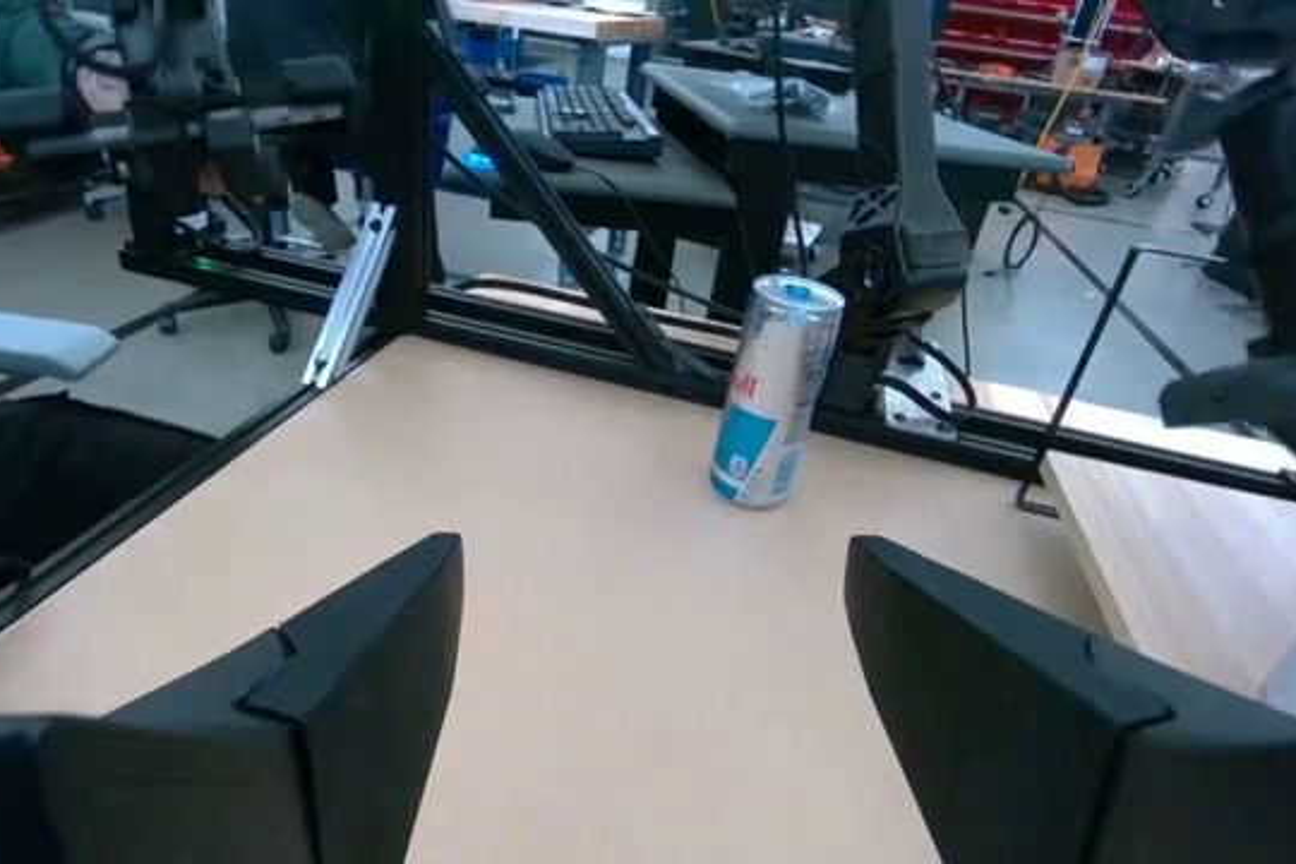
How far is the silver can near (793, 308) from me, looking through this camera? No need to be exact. About 45 centimetres
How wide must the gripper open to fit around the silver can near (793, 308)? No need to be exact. About 5 centimetres
